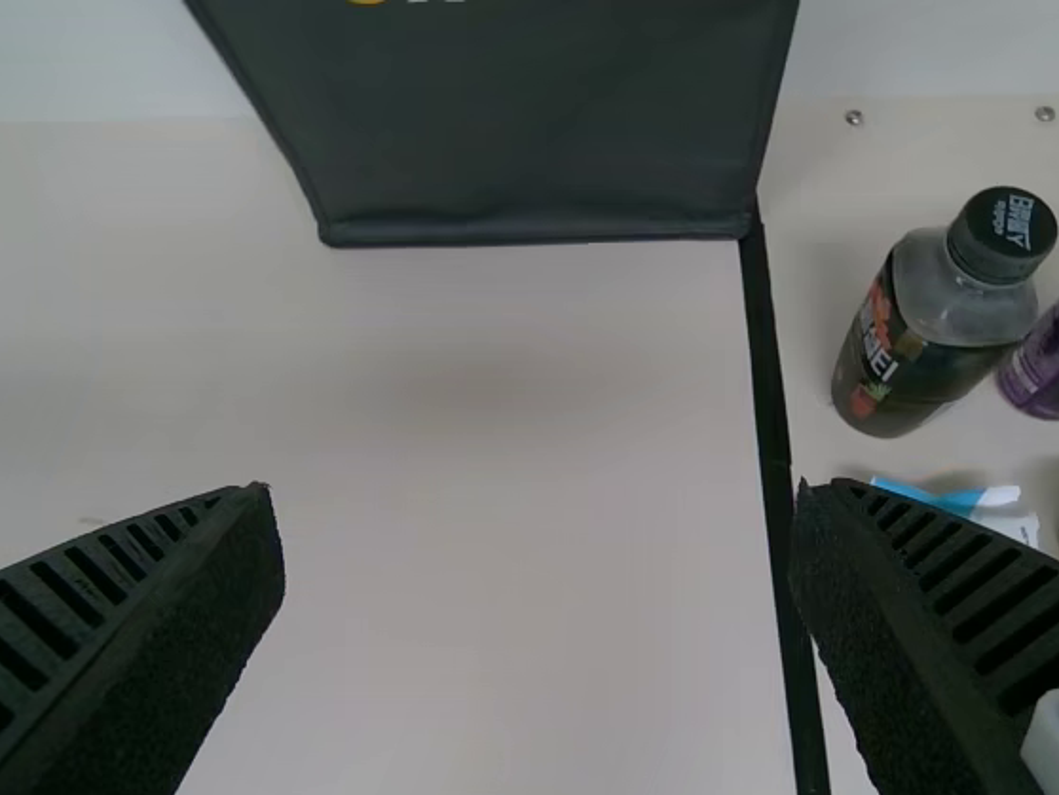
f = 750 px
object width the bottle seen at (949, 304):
7.5 centimetres.
